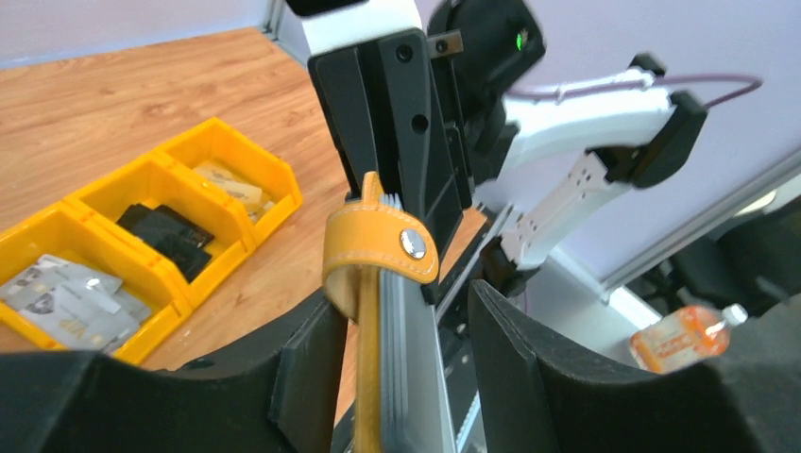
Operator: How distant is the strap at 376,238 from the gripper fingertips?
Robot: 3.9 centimetres
